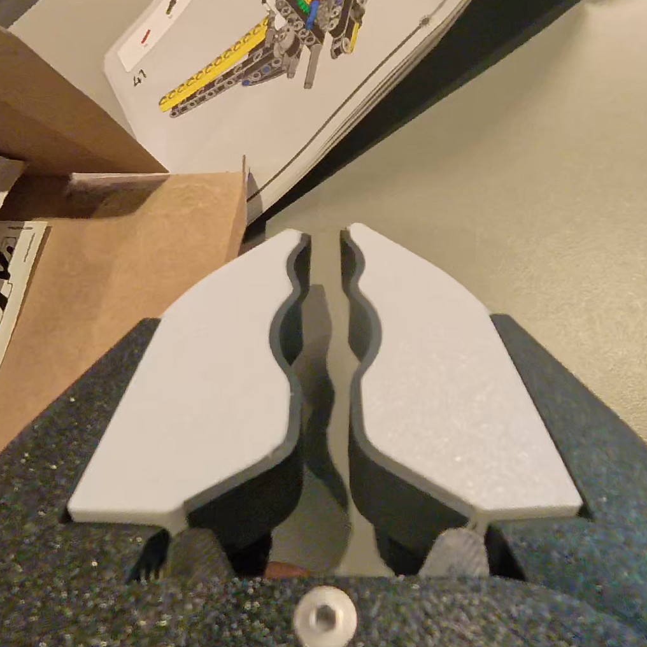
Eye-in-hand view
Prompt: which one closer to camera, the matt brown cardboard box at 129,255 or the matt grey table at 612,255?
Response: the matt grey table

Prompt: Estimate the camera's range to pixel 619,638. (Unit: m)
Response: 0.052 meters

Prompt: how much further back is pixel 173,236 compared to pixel 73,542
(Unit: m)
Response: 0.122 meters

Prompt: Depth of pixel 13,560 from the viewer? (Unit: m)
Response: 0.062 meters

Prompt: camera to pixel 4,610 distance pls
(Unit: m)
Response: 0.058 meters

Prompt: Which one is closer to the lens, pixel 430,416 or pixel 614,54, in this image?
Response: pixel 430,416

